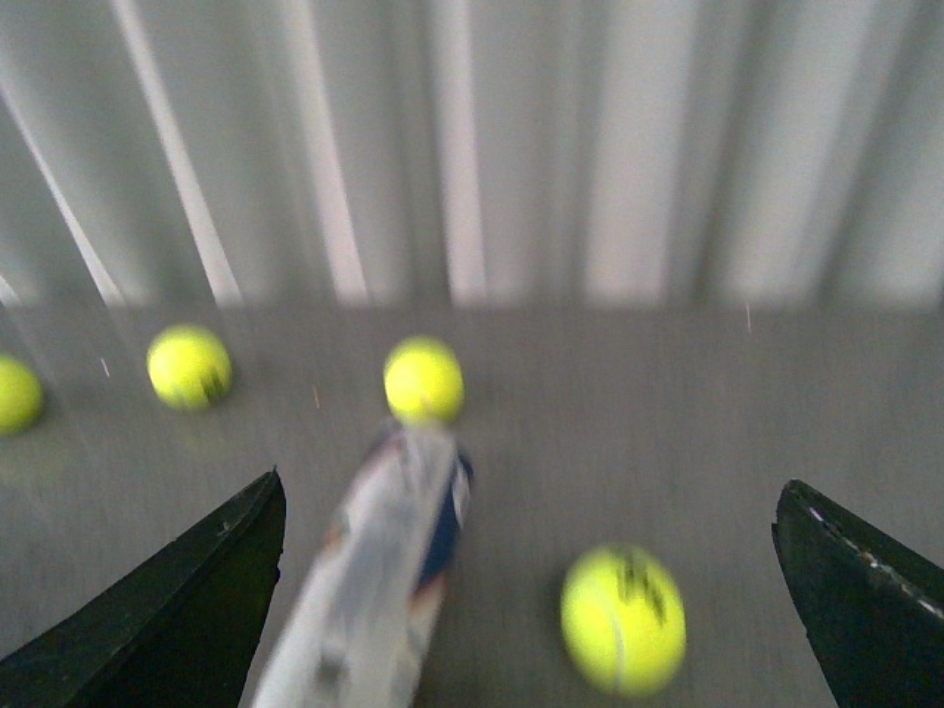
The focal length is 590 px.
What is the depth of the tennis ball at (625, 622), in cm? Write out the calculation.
Real size ≈ 6.6 cm
Endpoints: (562, 622), (685, 622)
Apparent size = 685 − 562 = 123 px
Depth = focal length × real size / apparent size = 590 × 6.6 / 123 = 31.7 cm
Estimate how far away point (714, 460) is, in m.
0.488
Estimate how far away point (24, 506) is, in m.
0.466
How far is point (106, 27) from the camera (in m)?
0.553
